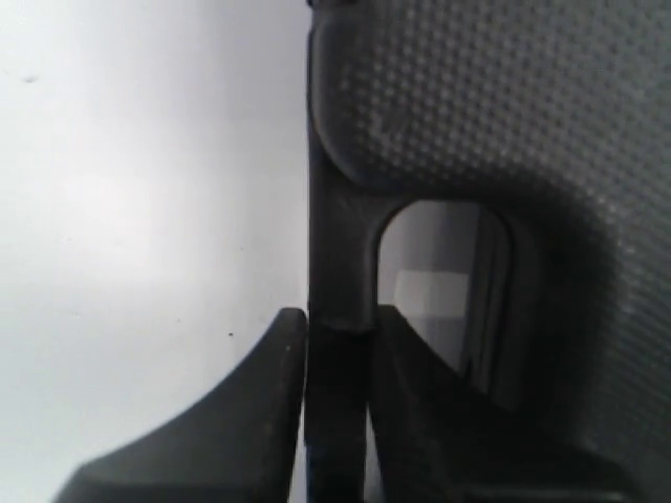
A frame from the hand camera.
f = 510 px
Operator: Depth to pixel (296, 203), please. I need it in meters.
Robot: 0.152 meters.
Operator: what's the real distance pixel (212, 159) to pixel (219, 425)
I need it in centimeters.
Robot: 9.6 centimeters.
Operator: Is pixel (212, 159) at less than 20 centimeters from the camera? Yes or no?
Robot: Yes.
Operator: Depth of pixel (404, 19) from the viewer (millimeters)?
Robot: 82 millimeters.
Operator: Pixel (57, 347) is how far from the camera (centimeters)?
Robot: 17.0 centimeters.
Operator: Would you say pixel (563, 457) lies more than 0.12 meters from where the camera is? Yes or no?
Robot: No.
